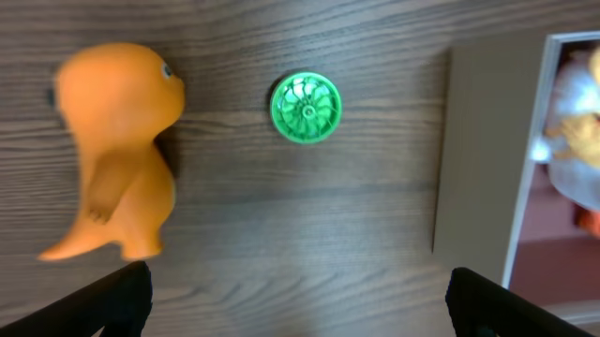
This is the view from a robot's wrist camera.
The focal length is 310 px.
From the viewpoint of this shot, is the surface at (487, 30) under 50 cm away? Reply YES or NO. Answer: YES
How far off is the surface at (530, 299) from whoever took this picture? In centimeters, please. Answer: It's about 23 cm away.
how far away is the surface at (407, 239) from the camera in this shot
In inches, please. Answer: Estimated at 11 in.
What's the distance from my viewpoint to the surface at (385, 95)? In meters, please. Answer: Estimated at 0.24 m.
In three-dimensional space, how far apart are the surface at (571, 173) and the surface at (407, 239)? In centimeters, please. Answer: About 14 cm.
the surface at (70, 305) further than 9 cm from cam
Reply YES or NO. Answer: NO
